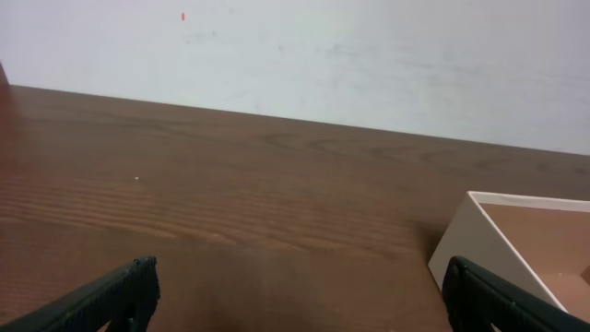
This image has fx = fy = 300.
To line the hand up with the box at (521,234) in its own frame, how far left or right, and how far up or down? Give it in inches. Right: 9.0 in, down: 4.8 in
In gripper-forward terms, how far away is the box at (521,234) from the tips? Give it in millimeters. 171 mm
